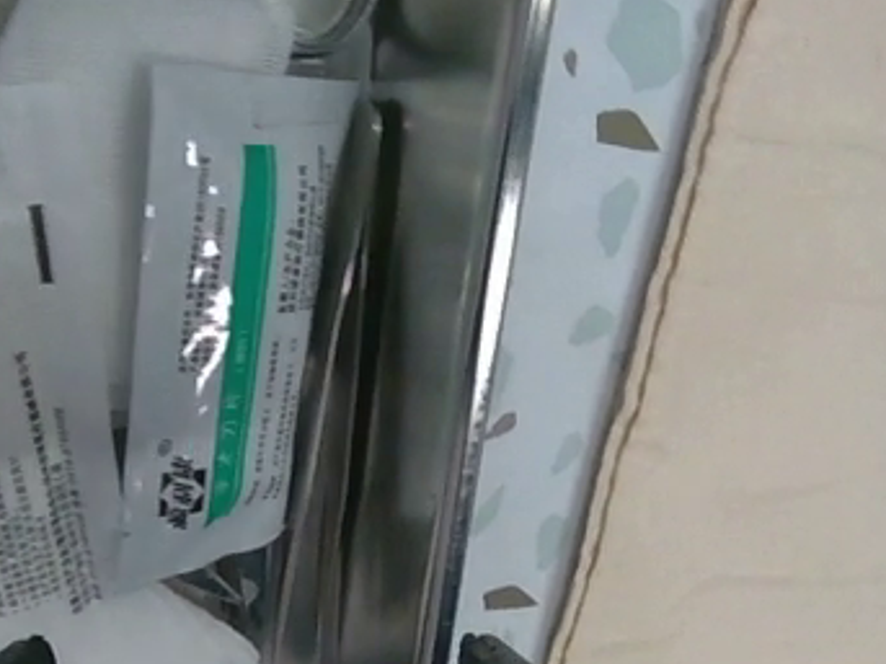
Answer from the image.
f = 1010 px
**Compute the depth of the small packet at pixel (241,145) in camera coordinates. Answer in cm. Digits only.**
16

